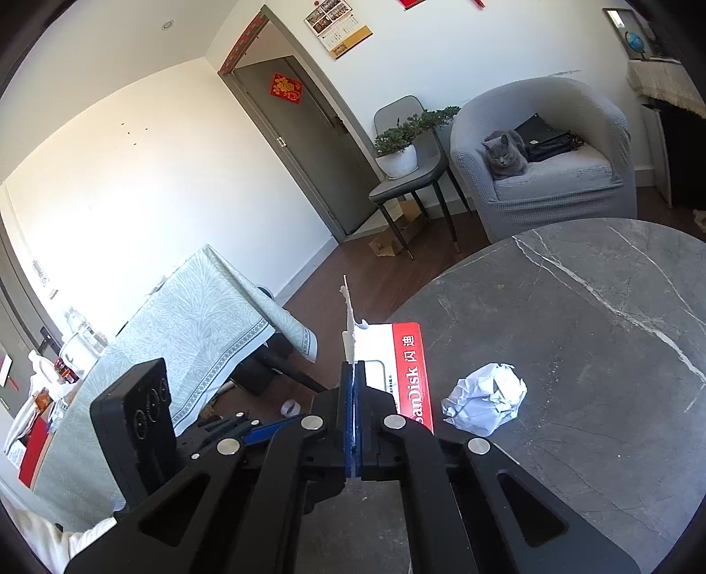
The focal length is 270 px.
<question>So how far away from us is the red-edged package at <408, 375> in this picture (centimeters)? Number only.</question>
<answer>14.6</answer>
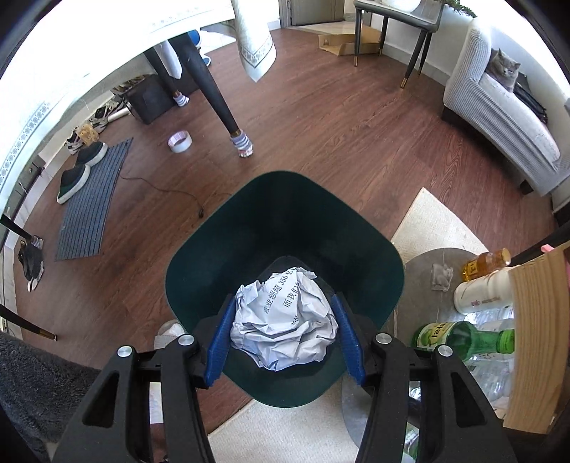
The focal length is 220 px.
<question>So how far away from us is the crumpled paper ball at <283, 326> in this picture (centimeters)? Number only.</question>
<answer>9.1</answer>
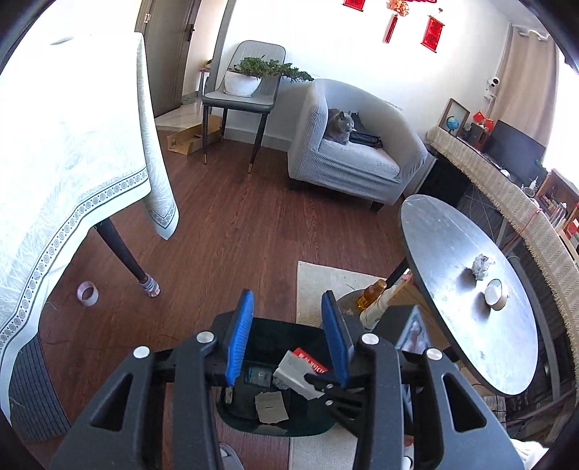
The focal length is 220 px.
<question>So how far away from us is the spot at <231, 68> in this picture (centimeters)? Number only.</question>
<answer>101.0</answer>
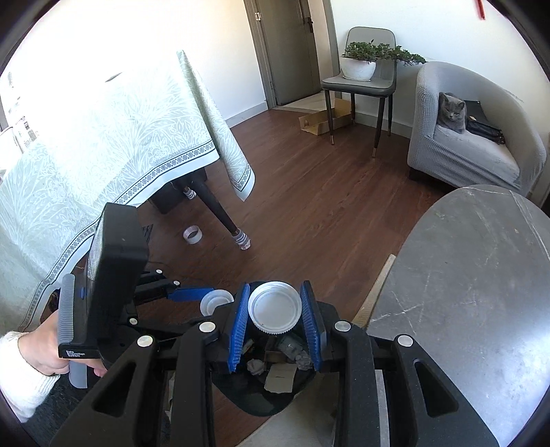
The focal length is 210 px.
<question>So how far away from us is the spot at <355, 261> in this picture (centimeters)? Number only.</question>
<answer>71.6</answer>
